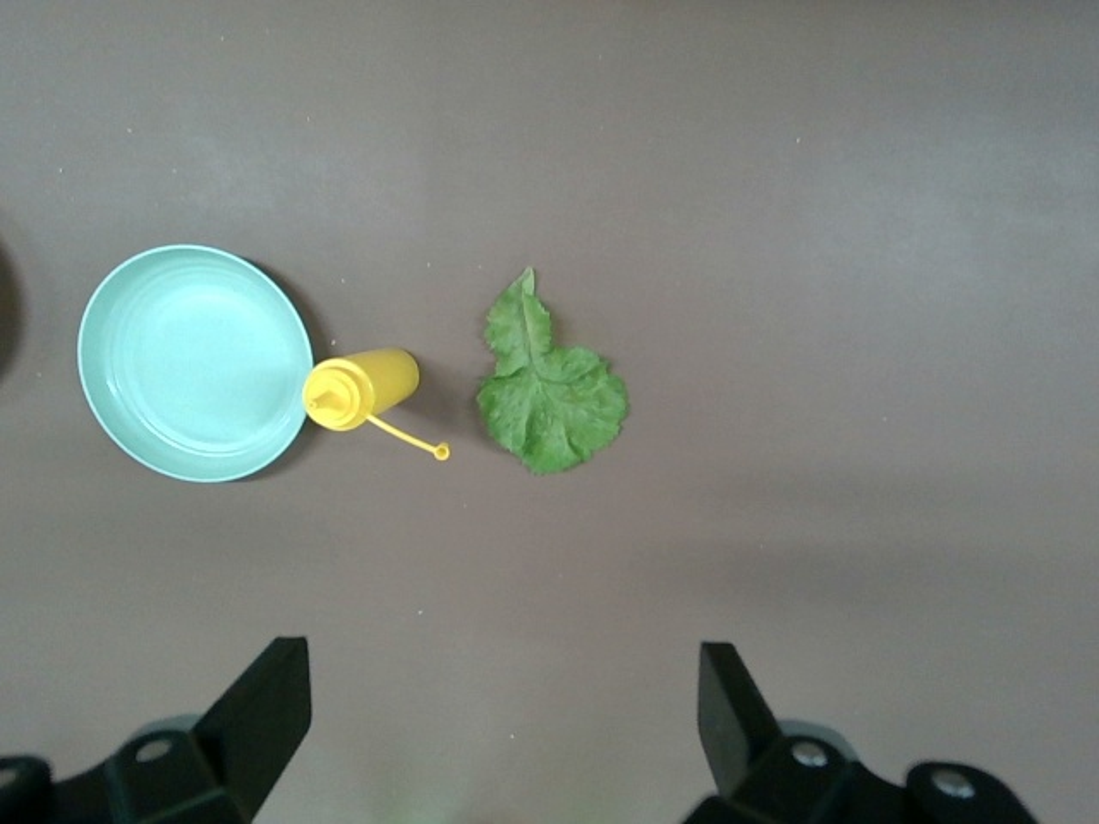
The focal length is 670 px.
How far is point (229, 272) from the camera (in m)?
0.548
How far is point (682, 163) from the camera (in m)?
0.538
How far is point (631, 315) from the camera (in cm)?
56.0
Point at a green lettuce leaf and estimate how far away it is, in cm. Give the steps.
Position in the image: (552, 385)
Edge pixels: (486, 322), (593, 454)
Size in the image = √((593 - 486)² + (454 - 322)²) = 170 px
True size ≈ 14.5 cm
Depth = focal length · true size / size in the image = 670 · 14.5 / 170 = 57.1 cm
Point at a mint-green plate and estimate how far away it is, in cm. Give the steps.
Position in the image: (188, 361)
Edge pixels: (175, 477), (211, 248)
Size in the image = √((211 - 175)² + (477 - 248)²) = 232 px
True size ≈ 19.8 cm
Depth = focal length · true size / size in the image = 670 · 19.8 / 232 = 57.2 cm
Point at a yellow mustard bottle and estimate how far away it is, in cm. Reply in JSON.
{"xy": [358, 388], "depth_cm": 42.6}
